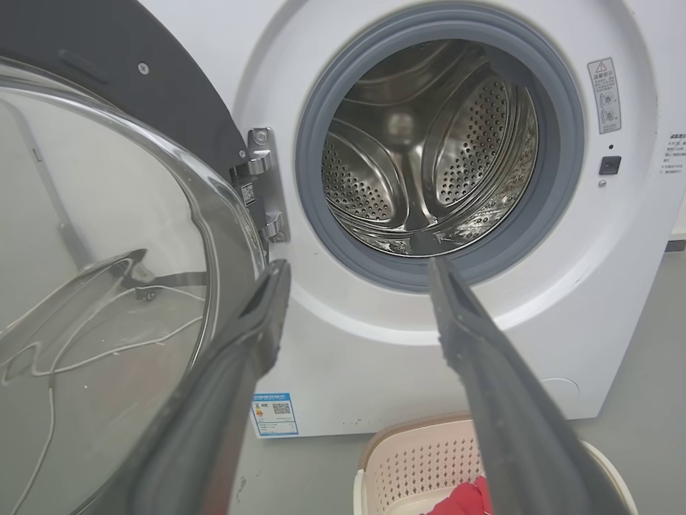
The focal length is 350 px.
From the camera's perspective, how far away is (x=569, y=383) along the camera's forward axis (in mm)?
551

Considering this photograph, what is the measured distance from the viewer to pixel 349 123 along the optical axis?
0.751 meters

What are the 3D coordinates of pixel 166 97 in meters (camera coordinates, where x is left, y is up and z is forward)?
(0.136, 0.123, 0.271)

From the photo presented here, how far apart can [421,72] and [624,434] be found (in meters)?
0.781

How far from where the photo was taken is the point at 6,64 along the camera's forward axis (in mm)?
188

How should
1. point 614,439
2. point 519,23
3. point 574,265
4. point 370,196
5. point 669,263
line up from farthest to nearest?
point 669,263, point 370,196, point 614,439, point 574,265, point 519,23

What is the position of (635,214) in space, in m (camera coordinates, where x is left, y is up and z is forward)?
(-0.361, 0.053, 0.403)

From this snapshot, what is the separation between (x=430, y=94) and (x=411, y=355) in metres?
0.531

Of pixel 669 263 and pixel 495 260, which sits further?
pixel 669 263

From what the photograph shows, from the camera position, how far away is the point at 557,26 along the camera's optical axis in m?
0.330

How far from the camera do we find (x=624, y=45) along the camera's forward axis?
0.330 metres

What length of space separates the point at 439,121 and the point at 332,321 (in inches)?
19.85

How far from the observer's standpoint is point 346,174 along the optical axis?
2.610 ft

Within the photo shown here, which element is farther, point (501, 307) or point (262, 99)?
point (501, 307)

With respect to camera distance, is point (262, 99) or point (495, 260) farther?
point (495, 260)

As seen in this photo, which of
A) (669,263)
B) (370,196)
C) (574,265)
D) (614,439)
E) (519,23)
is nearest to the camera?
(519,23)

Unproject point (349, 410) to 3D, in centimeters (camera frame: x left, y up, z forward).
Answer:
(-0.9, -25.4, 59.1)

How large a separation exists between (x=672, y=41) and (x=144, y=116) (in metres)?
0.496

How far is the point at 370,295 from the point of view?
500 mm

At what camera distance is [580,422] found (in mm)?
620

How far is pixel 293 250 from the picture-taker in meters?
0.471

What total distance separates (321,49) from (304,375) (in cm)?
44.8
